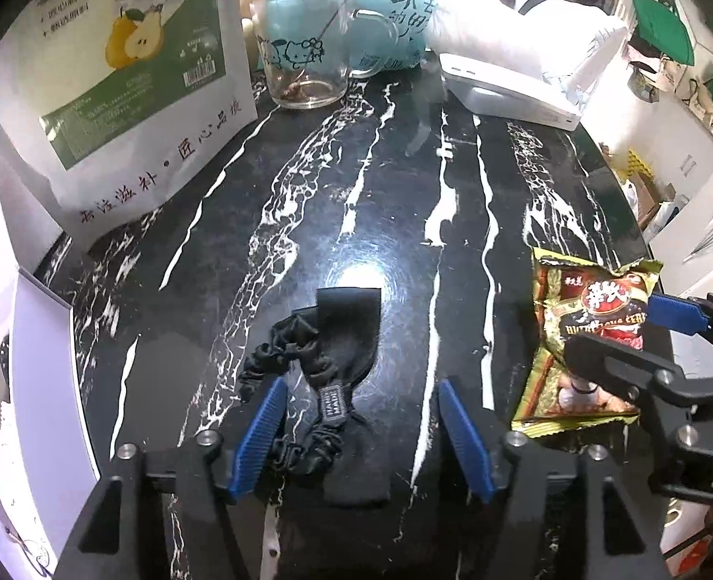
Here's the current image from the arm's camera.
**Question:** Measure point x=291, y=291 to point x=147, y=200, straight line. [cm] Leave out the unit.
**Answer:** 14.0

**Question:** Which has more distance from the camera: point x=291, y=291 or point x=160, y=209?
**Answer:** point x=160, y=209

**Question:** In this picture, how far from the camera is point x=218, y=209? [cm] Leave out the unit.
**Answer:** 17.2

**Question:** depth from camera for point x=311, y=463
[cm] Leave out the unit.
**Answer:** 10.0

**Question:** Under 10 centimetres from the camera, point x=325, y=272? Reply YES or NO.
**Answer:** NO

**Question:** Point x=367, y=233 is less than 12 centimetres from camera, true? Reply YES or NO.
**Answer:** NO

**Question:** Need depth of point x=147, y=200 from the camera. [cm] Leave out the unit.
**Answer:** 17.1

